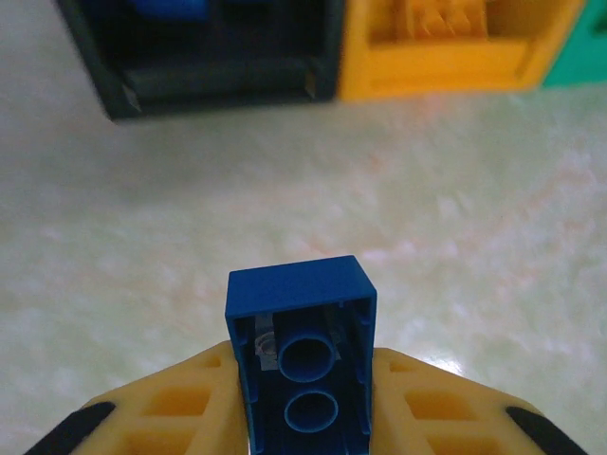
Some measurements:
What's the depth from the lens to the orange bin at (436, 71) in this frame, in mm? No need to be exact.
Seen from the camera, the orange bin at (436, 71) lies at a depth of 201 mm.
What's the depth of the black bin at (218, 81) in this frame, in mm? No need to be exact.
Seen from the camera, the black bin at (218, 81) lies at a depth of 186 mm.
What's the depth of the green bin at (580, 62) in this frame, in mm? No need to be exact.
Seen from the camera, the green bin at (580, 62) lies at a depth of 209 mm.
